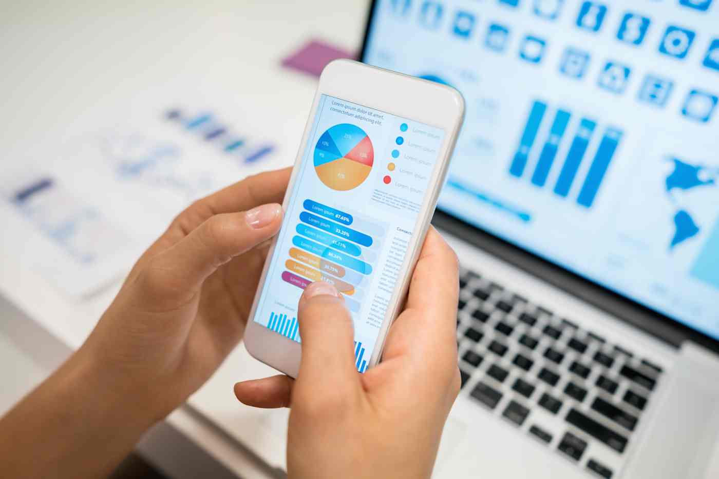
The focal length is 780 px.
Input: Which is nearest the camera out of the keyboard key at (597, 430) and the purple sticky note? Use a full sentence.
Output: Comparing the keyboard key at (597, 430) and the purple sticky note, the smaller distance from the camera belongs to the keyboard key.
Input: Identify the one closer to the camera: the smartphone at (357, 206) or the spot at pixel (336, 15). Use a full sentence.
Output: Checking the smartphone at (357, 206) against the spot at pixel (336, 15), the one with less depth is the smartphone at (357, 206).
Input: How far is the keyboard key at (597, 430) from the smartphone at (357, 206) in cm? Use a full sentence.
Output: As the crow flies, the keyboard key at (597, 430) to the smartphone at (357, 206) is 16.7 cm.
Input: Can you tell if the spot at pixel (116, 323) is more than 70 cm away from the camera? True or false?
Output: false
